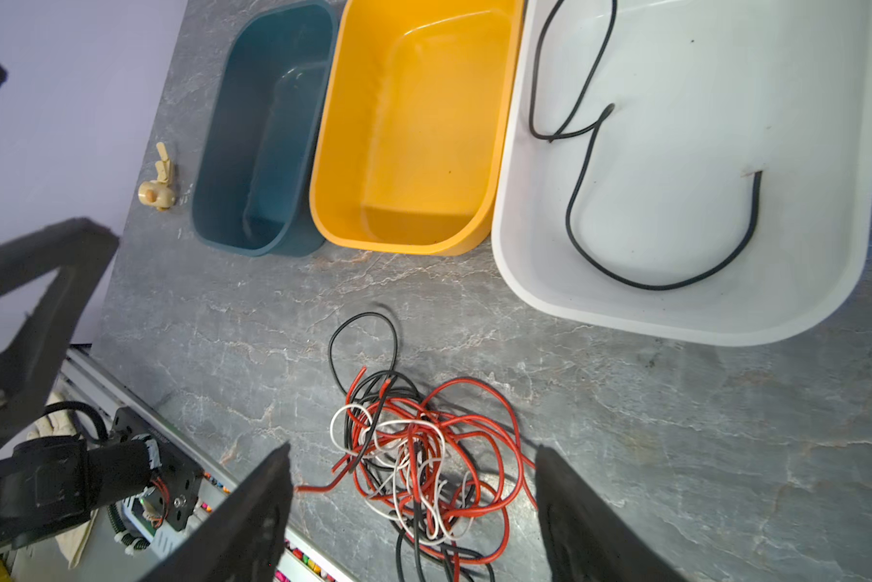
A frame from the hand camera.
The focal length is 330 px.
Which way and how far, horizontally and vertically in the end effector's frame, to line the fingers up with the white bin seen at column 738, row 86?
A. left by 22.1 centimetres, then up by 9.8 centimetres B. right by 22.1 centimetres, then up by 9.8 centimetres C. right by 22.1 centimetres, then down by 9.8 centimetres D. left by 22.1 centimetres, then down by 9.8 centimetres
B
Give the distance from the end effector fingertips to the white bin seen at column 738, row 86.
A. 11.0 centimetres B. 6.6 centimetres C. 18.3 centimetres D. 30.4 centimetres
D
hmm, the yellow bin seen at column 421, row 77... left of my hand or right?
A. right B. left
A
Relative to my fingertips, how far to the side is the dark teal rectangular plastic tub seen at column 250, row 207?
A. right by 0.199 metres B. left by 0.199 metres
B
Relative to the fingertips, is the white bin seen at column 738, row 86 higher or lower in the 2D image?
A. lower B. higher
B
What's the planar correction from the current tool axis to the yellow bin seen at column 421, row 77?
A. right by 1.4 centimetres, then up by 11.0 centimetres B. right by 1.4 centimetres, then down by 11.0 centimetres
A
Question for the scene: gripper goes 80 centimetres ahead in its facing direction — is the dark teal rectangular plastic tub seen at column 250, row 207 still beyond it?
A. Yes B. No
B
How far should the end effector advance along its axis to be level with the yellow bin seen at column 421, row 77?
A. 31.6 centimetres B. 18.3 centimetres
A
